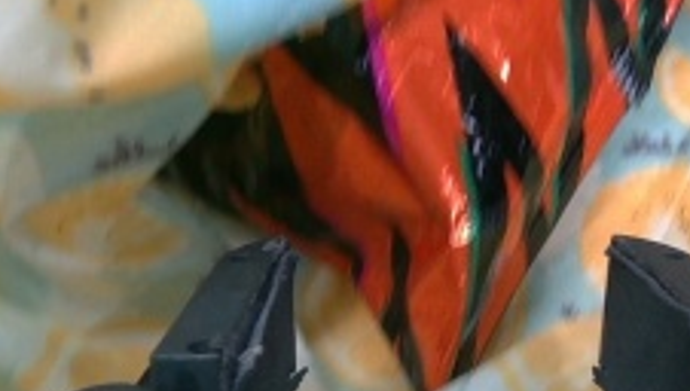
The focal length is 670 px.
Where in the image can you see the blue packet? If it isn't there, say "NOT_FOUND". NOT_FOUND
Give a pixel on the snack packet, and its distance along the optical axis in inches. If it isn't there, say "NOT_FOUND". (471,102), 5 inches
